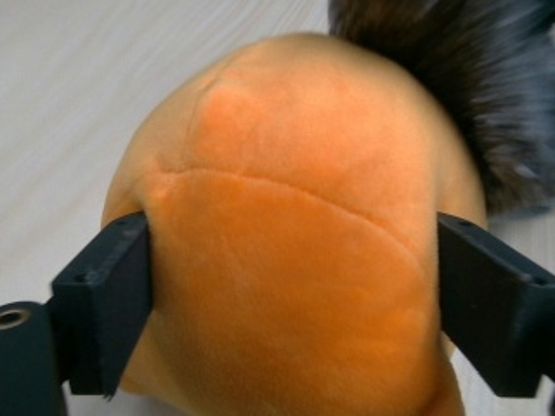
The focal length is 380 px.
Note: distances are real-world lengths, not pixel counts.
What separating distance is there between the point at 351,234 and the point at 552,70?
94mm

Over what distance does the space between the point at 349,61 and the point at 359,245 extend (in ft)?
0.154

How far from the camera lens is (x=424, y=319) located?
3.17 inches

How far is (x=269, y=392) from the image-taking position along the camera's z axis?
0.259 ft

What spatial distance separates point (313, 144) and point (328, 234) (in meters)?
0.019

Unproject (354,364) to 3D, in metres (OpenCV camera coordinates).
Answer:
(0.015, 0.031, 0.076)

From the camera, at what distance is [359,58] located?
0.323ft

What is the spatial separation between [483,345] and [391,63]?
7.5 cm

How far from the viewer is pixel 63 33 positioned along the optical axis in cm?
28.9

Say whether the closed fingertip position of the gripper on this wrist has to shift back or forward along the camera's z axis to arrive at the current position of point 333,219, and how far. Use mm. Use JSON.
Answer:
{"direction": "back", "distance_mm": 36}

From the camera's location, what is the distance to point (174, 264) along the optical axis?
0.082 m

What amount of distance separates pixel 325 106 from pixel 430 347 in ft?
0.184

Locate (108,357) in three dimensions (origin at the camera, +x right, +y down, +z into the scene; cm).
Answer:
(-3.0, 2.6, 6.4)

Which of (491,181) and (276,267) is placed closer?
(276,267)

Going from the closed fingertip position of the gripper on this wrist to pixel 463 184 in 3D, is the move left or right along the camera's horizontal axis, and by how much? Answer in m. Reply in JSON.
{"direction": "right", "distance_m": 0.050}

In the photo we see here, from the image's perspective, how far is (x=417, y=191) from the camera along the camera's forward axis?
0.276 ft

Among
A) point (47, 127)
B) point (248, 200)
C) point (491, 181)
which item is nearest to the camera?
point (248, 200)

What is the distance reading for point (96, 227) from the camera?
0.184 meters

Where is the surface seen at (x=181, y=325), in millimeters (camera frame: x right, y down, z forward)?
(-22, 26, 83)

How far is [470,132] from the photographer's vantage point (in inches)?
4.67

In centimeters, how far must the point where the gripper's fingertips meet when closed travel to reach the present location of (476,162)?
6.4

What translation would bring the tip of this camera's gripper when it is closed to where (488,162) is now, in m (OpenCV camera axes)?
(0.063, -0.022, 0.006)

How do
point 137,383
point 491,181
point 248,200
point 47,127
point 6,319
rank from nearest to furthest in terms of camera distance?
1. point 6,319
2. point 248,200
3. point 137,383
4. point 491,181
5. point 47,127

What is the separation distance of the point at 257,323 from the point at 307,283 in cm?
1.3

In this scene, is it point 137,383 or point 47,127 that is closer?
point 137,383

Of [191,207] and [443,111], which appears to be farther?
[443,111]

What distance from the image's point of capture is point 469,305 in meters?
0.080
